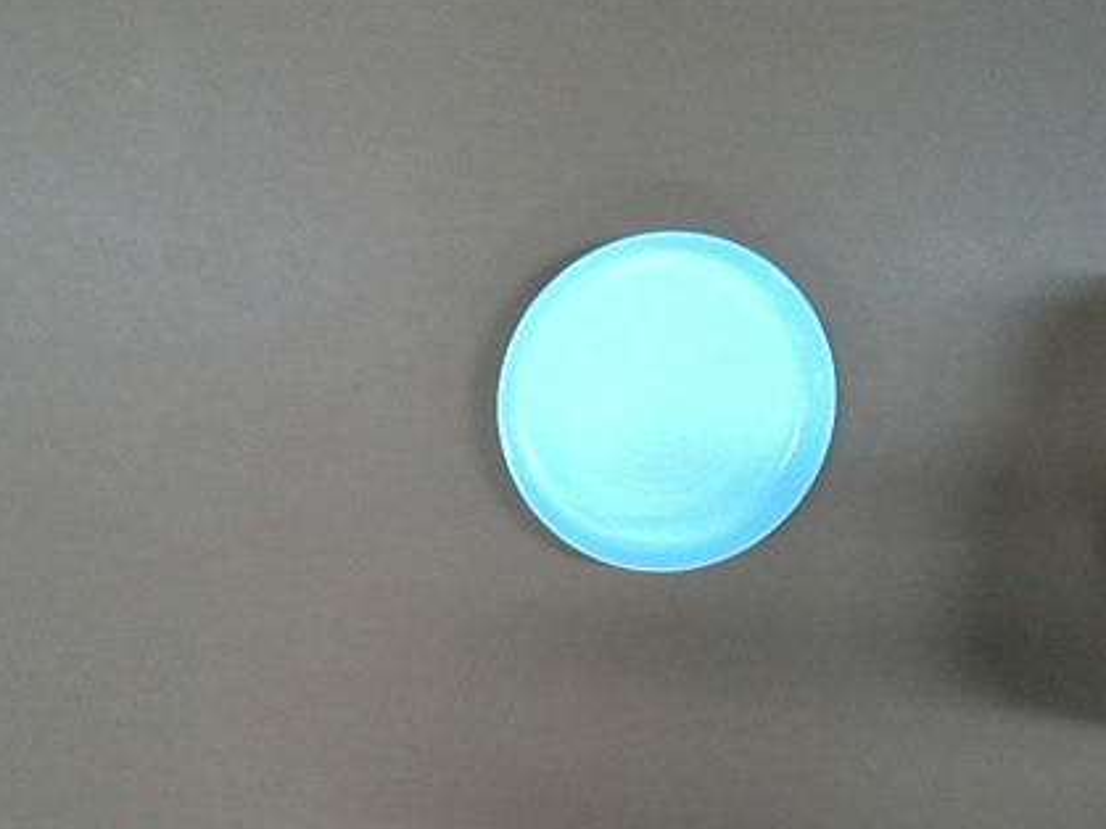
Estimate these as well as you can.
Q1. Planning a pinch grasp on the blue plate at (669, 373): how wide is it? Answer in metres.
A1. Edge to edge, the blue plate at (669, 373) spans 0.185 m.

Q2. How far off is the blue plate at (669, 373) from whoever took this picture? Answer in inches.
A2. Seen from the camera, the blue plate at (669, 373) lies at a depth of 22.6 in.

